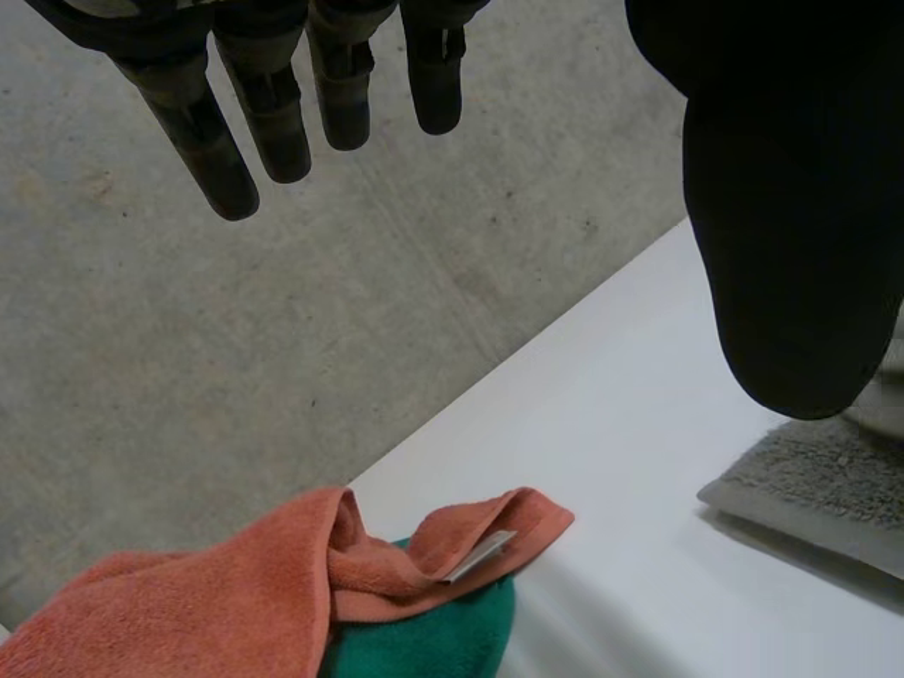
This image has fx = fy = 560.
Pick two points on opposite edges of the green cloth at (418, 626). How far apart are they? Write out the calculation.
Real span ≈ 9.3 cm
Endpoints: (342, 626), (512, 626)
Span in the image = 512 - 342 = 170 px
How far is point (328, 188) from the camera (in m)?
0.629
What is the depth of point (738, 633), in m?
0.212
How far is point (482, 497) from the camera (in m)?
0.419
